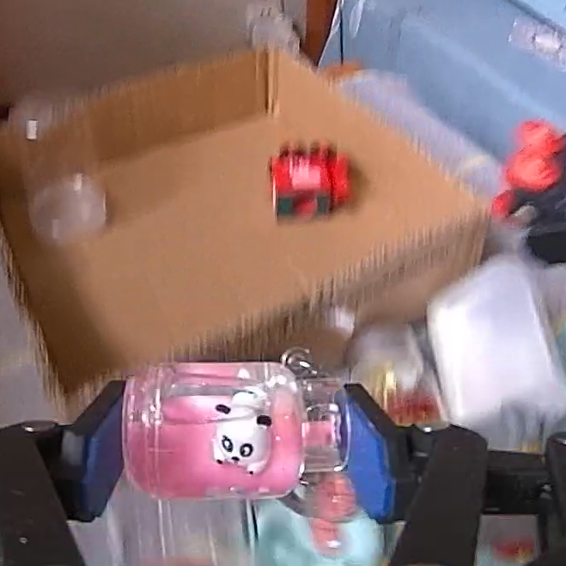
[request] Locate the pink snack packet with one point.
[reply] I can't find the pink snack packet in this picture.
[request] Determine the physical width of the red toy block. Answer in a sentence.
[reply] The span of the red toy block from edge to edge is 2.1 inches.
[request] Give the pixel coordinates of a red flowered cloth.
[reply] I'd need a view that shows the red flowered cloth, and this one doesn't.
